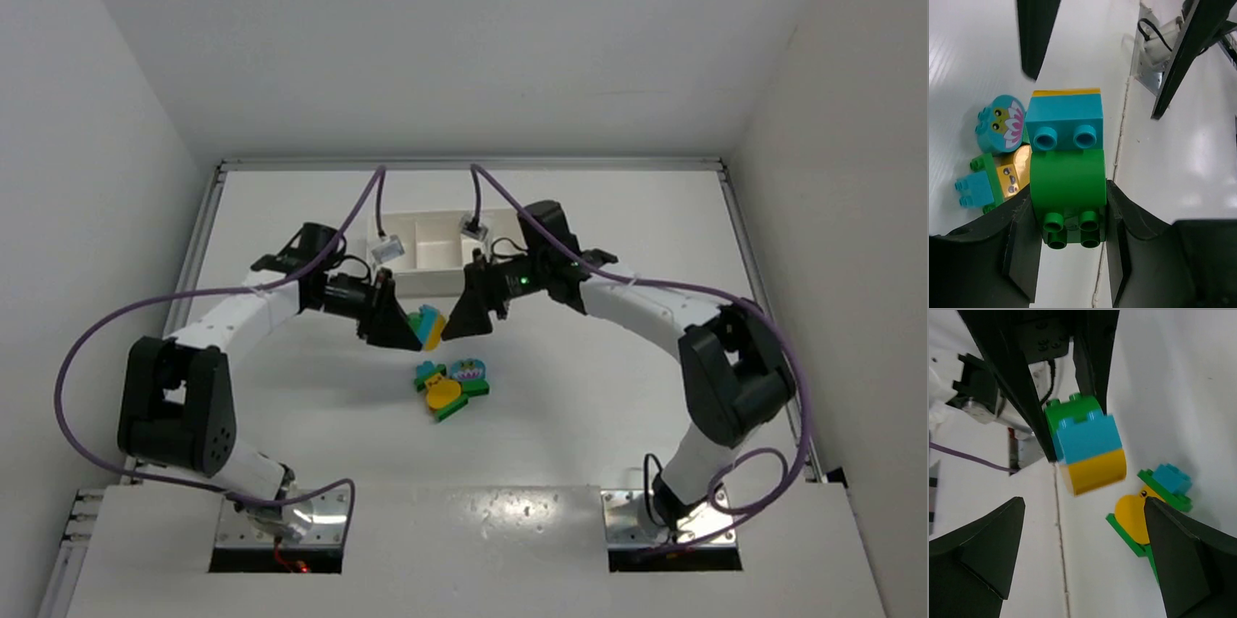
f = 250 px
1. How far ahead of the fingertips is the yellow-orange brick seen at (1094, 470), measured along the gripper's pointing direction (inches)? Just the number.
0.2
2. am I lined up on the yellow-orange brick seen at (1094, 470) to within 2 inches
yep
